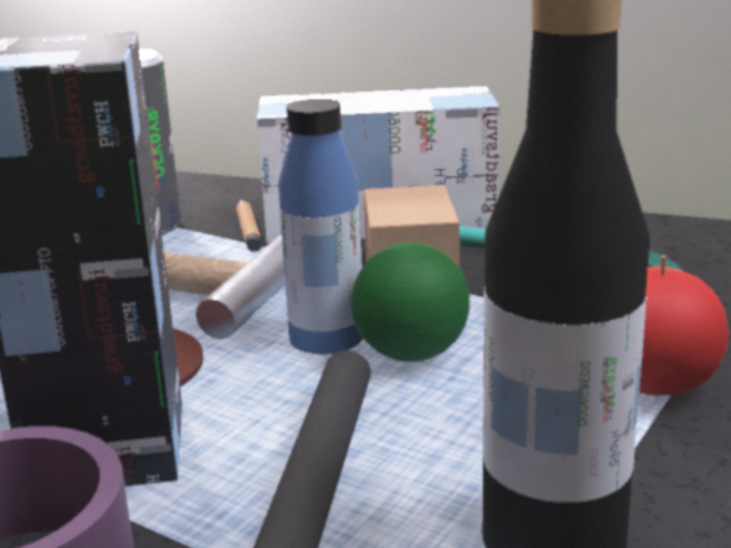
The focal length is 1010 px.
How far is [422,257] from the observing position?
0.543m

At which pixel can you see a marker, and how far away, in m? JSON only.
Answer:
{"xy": [249, 226], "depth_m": 0.742}

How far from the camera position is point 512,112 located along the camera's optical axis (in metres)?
0.994

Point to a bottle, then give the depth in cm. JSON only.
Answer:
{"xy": [564, 303], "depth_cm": 35.1}

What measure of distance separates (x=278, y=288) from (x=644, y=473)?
0.893ft

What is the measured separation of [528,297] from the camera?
14.01 inches

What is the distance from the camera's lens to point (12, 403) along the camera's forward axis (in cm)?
44.6

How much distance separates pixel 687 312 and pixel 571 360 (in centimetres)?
15.9

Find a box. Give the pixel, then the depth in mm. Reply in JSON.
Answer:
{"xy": [71, 240], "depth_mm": 420}

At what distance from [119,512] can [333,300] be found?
0.685 feet

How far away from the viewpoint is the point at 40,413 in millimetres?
450

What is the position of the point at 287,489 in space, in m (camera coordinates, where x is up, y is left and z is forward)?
(-0.090, 0.032, 0.423)

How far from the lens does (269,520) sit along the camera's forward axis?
40.7 centimetres

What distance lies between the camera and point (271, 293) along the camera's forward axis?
0.638 meters

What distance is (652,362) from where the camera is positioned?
0.496 m

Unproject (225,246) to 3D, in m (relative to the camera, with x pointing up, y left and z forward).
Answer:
(0.021, 0.102, 0.740)
